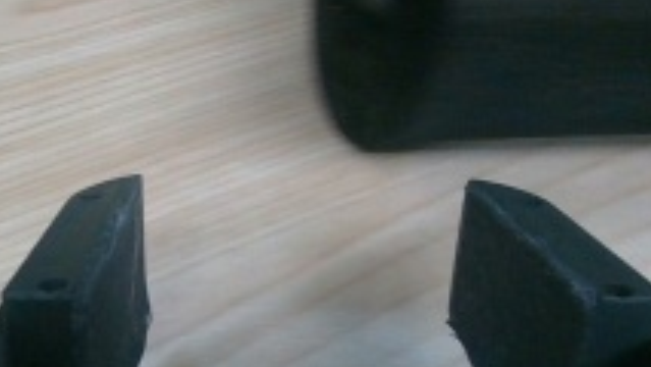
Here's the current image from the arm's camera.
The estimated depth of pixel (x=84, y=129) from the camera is 15 cm.
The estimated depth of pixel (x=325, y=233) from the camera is 14 cm.
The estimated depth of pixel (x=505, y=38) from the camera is 13 cm.
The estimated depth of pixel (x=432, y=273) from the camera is 13 cm.
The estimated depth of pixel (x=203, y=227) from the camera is 14 cm.
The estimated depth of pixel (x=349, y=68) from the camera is 14 cm.
